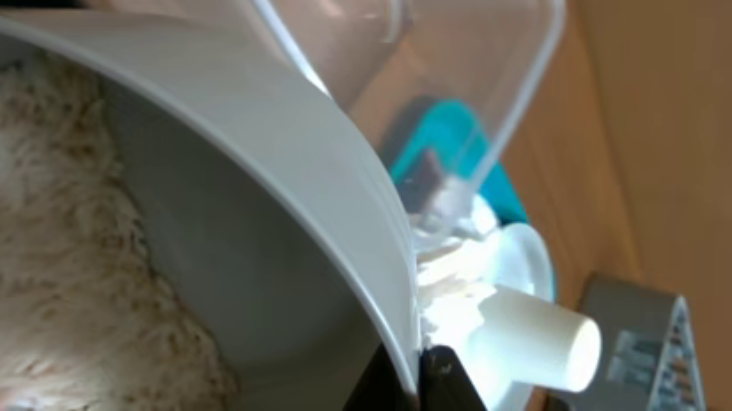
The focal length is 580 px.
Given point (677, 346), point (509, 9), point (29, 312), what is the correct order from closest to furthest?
point (29, 312) < point (509, 9) < point (677, 346)

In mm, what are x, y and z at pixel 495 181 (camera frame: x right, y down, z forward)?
(105, -19, 456)

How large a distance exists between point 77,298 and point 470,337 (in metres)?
0.382

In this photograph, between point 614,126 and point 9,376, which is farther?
point 614,126

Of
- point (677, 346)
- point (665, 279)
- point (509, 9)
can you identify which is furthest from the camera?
point (665, 279)

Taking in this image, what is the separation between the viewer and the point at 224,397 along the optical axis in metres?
0.136

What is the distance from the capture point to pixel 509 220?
19.29 inches

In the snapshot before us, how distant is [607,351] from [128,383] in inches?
23.79

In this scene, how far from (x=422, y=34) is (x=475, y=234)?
0.455ft

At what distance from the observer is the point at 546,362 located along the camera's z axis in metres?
0.433

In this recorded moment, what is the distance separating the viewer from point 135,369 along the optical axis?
0.130m

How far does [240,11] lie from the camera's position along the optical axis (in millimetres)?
275

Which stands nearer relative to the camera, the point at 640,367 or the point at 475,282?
the point at 475,282

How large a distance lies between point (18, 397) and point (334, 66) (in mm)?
239

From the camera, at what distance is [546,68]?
0.533 m

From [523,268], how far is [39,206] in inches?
18.08

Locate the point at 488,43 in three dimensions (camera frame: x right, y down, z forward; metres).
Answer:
(0.072, -0.095, 0.328)

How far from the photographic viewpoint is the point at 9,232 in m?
0.116

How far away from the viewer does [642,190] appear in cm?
74.2

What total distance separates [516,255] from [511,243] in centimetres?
2.0

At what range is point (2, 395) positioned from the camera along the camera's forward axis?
0.122m

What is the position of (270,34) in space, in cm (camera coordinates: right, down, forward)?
(-4.8, -8.7, 29.1)

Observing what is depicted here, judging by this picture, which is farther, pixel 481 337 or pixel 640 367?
pixel 640 367
